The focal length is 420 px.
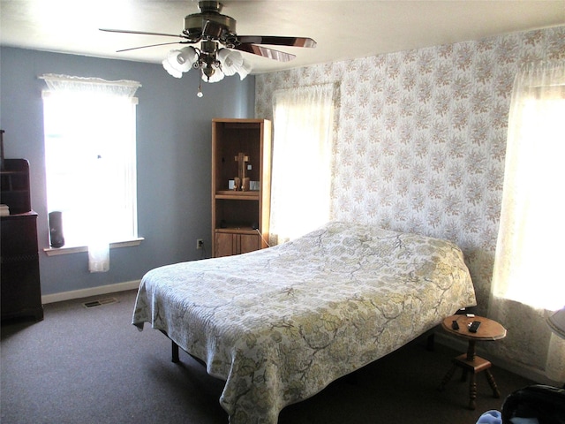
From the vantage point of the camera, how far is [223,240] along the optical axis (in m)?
4.68

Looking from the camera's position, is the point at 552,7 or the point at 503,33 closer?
the point at 552,7

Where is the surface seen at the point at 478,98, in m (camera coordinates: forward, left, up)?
(3.19, -1.48, 0.86)

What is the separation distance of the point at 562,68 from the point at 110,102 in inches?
152

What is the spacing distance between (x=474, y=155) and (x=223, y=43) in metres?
2.05

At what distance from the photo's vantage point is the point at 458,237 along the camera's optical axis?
3.35 meters

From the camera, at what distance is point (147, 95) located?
4465 millimetres

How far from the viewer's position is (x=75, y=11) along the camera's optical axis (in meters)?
2.66

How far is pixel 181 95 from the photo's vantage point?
15.3 ft

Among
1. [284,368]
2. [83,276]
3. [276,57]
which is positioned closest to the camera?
[284,368]

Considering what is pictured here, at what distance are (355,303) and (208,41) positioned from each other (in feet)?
5.73

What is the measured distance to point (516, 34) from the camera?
2961mm

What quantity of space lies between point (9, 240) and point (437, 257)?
135 inches

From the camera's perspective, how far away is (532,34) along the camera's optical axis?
9.48 ft

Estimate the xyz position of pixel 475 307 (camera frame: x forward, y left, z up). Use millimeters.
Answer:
(3314, -1516, -753)

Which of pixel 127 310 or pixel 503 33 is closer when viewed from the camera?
pixel 503 33

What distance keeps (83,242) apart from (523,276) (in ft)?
12.9

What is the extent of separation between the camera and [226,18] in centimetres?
245

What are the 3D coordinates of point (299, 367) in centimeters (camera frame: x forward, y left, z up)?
(216, -9, -80)

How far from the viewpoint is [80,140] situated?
13.7 feet

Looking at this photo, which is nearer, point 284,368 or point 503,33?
point 284,368

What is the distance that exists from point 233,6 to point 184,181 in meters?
2.65

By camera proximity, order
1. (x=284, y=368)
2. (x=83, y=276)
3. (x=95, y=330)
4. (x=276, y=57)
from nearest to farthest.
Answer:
(x=284, y=368) → (x=276, y=57) → (x=95, y=330) → (x=83, y=276)
